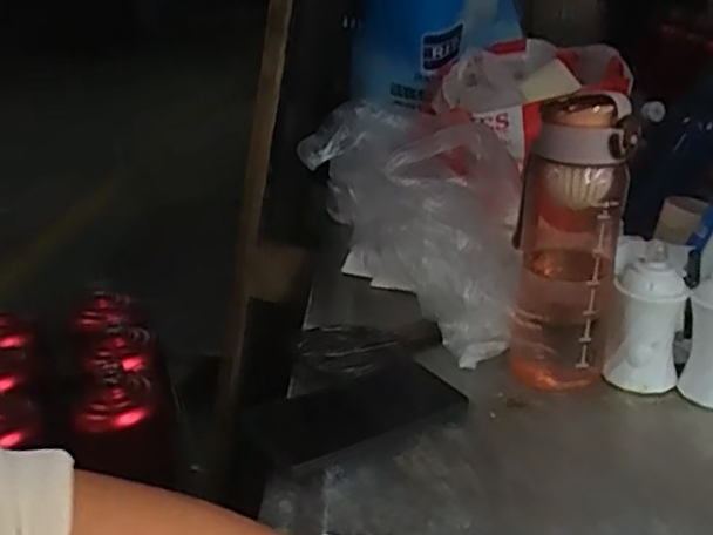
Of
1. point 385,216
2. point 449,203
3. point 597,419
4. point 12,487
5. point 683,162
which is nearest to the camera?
point 12,487

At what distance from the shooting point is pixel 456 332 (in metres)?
0.667

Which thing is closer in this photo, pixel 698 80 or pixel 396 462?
pixel 396 462

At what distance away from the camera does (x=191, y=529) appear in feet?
1.000

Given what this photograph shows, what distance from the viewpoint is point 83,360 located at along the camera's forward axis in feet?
2.482

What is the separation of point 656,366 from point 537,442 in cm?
12.9

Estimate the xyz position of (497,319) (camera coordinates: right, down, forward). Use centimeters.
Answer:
(12.6, 4.7, 66.7)

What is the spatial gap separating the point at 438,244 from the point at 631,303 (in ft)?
0.561

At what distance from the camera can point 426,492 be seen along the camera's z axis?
512 mm

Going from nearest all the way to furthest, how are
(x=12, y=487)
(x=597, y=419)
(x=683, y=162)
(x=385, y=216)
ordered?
(x=12, y=487) → (x=597, y=419) → (x=385, y=216) → (x=683, y=162)

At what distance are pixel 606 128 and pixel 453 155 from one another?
0.737 ft

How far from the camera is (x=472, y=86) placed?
98.7cm

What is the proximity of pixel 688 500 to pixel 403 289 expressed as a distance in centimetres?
35.3

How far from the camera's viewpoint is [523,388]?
635mm

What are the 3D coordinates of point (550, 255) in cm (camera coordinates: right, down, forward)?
(16.5, -1.0, 63.7)

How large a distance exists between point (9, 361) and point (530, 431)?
0.499 meters

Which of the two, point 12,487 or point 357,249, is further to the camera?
point 357,249

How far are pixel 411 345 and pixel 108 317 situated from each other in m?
0.343

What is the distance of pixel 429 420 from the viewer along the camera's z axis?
1.912 feet

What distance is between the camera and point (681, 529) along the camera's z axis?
1.537ft

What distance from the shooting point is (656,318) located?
0.602m

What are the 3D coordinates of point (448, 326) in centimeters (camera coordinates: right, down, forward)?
(8.3, 5.3, 67.3)

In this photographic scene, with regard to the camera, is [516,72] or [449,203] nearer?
[449,203]
